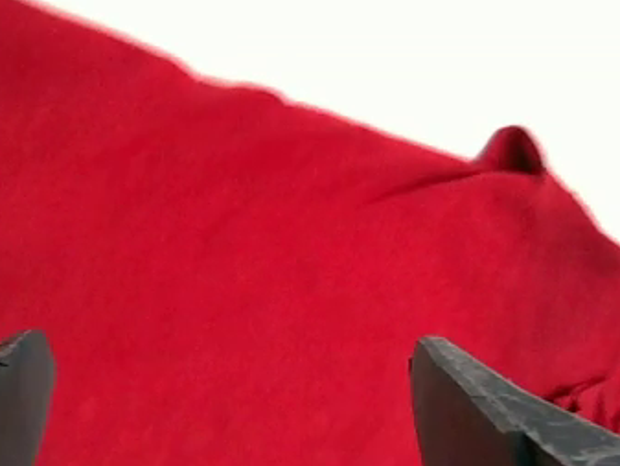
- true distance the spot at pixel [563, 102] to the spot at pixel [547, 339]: 16.0 centimeters
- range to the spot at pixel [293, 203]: 32.3 centimeters
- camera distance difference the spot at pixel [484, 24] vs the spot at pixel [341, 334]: 5.7 centimeters
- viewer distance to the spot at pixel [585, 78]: 50.6 centimeters
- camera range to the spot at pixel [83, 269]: 25.4 centimeters
